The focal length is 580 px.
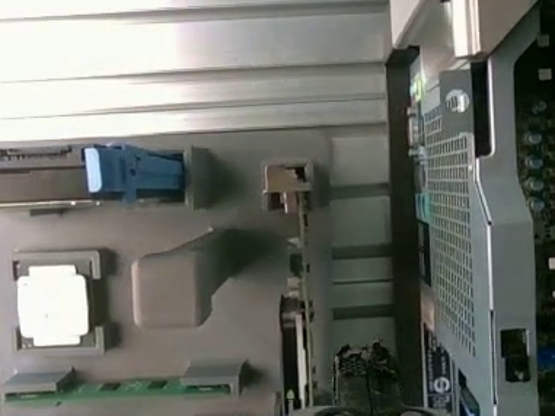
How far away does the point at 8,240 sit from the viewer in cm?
38.4

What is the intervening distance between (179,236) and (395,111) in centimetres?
15.8

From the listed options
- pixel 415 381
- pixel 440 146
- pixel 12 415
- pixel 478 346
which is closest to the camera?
pixel 478 346

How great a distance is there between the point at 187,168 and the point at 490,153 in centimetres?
17.9

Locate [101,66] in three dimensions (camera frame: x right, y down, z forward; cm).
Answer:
(-11.3, -9.2, 38.1)

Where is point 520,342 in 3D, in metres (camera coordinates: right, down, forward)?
(0.089, 0.050, 0.202)

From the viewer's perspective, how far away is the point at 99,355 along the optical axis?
0.370m

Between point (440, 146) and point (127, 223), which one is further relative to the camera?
point (127, 223)

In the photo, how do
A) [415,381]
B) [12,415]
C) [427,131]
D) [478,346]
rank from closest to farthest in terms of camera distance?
[478,346], [427,131], [415,381], [12,415]

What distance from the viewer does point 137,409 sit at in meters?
0.383

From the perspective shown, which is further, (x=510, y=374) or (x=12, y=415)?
(x=12, y=415)

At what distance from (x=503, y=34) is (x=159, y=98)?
0.783 feet

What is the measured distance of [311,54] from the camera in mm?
370

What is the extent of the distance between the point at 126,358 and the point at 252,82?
0.645 ft

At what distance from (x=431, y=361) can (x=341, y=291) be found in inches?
2.85

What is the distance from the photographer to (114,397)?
355 mm

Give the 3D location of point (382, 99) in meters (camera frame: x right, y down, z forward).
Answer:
(0.068, -0.071, 0.368)

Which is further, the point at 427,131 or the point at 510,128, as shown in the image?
the point at 427,131

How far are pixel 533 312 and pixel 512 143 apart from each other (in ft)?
0.212

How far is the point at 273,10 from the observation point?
370 mm

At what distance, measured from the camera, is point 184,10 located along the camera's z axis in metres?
0.375

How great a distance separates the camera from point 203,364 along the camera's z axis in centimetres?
37.8

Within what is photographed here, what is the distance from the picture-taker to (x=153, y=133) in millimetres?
380
